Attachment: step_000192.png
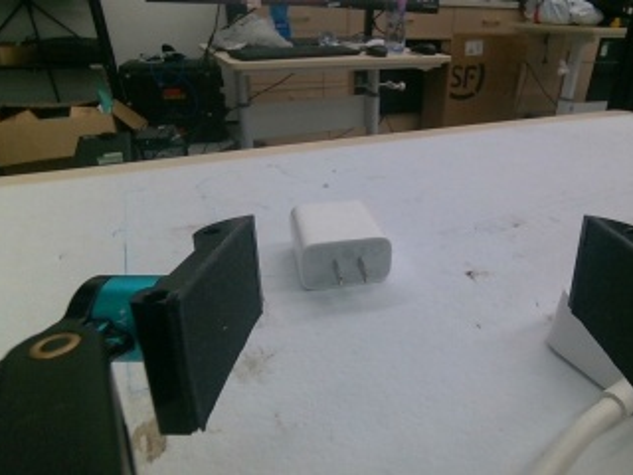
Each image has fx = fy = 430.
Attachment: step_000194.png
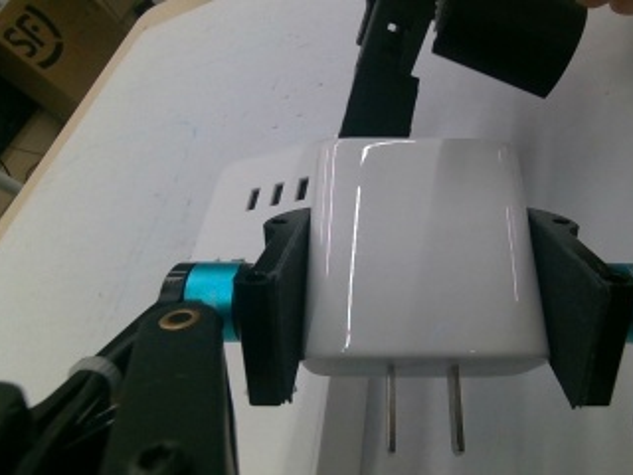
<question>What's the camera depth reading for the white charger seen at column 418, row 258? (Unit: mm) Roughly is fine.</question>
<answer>Approx. 78 mm.</answer>
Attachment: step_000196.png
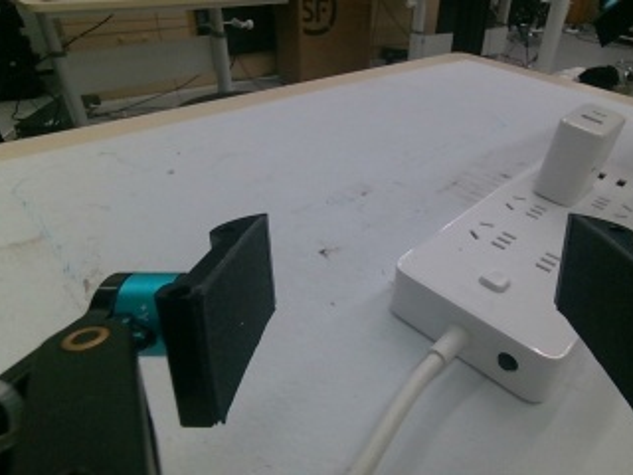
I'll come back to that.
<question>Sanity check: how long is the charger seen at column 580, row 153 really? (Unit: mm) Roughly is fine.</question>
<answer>Approx. 63 mm.</answer>
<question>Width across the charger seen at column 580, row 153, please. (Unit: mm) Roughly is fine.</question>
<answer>Approx. 31 mm.</answer>
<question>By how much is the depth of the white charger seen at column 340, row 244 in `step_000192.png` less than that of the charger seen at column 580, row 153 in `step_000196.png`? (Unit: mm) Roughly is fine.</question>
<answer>36 mm.</answer>
